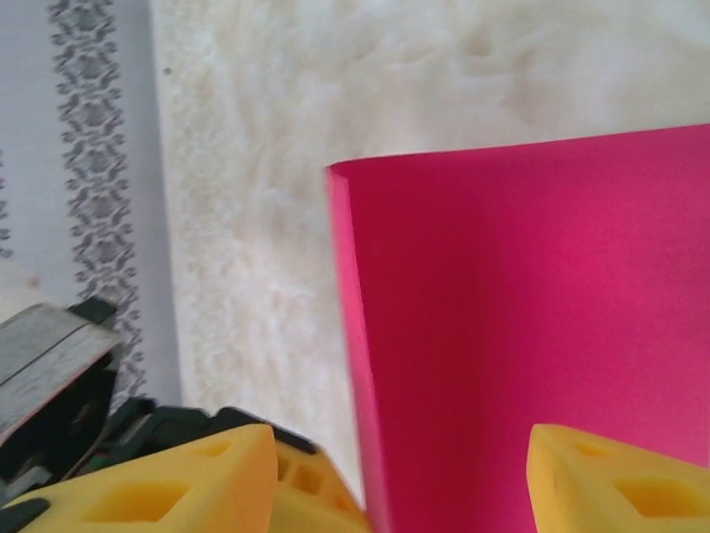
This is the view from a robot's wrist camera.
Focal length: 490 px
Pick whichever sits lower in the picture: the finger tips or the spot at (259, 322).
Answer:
The finger tips
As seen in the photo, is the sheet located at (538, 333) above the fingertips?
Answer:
Yes
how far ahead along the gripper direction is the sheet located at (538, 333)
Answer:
0.053m
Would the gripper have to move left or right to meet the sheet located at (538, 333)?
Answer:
Right
